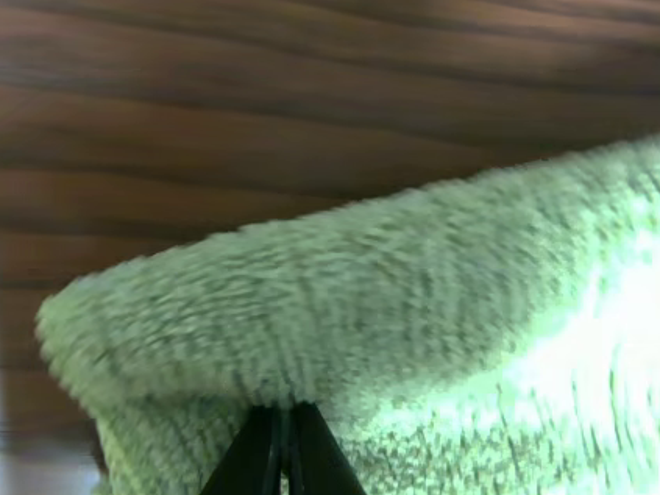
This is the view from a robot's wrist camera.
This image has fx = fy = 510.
Operator: what depth is pixel x=70, y=286 at
Robot: I'd estimate 8.2 cm.
Operator: Please report the distance between the lens and pixel x=27, y=135.
Robot: Pixel x=27, y=135 sits about 7.5 cm away.
Operator: How long would a straight line from pixel x=27, y=135 to pixel x=70, y=286 be?
Robot: About 2.5 cm, straight-line.
